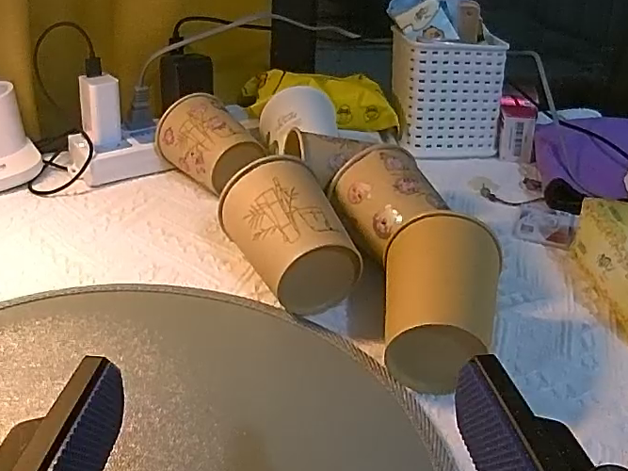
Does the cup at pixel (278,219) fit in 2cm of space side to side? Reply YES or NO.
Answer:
NO
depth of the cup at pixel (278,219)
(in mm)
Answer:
The camera is 337mm from the cup at pixel (278,219).
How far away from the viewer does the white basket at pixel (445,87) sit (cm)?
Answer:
That's 52.9cm.
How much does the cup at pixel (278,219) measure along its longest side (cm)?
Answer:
Around 10.5cm, longest side.
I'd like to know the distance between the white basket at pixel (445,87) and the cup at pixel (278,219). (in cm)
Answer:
approx 27.6cm
